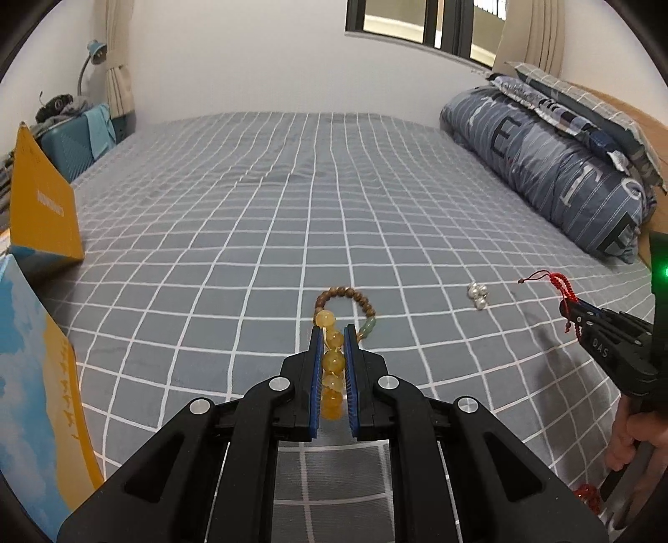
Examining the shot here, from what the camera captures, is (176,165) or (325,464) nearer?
(325,464)

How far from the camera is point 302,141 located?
703 mm

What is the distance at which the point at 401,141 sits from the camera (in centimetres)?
76.8

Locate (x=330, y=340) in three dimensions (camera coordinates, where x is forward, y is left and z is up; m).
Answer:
(0.118, 0.001, -0.031)

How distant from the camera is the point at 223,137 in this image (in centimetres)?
69.2

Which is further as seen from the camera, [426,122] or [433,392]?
[426,122]

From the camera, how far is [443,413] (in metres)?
0.07

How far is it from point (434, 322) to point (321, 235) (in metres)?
0.18

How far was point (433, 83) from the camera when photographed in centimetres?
80.8

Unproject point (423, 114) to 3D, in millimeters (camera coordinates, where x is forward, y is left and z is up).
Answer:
(916, -402, 700)

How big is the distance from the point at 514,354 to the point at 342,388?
0.632ft

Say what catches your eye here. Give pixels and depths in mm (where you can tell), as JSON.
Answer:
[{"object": "checked bedspread", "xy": [250, 234], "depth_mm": 317}, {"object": "yellow bead bracelet", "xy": [332, 363]}, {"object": "wooden bracelet", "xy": [346, 298]}]

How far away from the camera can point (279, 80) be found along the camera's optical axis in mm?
795

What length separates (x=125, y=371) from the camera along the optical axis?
14.6 cm

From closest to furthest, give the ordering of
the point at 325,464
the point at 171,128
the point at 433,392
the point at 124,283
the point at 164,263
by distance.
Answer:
the point at 325,464 → the point at 433,392 → the point at 124,283 → the point at 164,263 → the point at 171,128

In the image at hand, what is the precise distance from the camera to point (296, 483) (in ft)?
0.38

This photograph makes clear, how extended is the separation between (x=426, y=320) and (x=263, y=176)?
1.397 feet

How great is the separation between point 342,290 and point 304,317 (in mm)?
46
